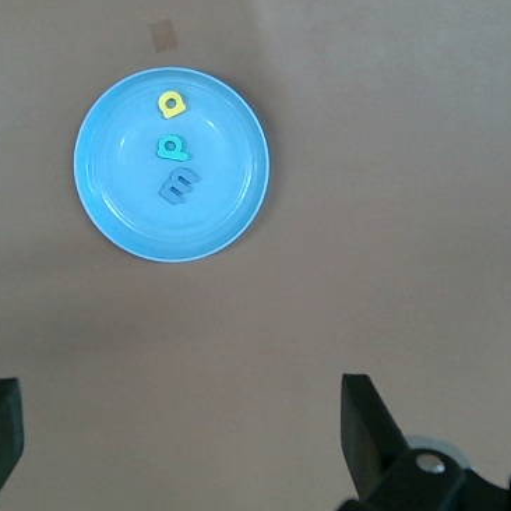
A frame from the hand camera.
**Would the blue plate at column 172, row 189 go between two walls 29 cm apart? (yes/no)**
yes

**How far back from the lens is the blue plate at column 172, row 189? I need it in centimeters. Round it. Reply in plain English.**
About 57 cm.

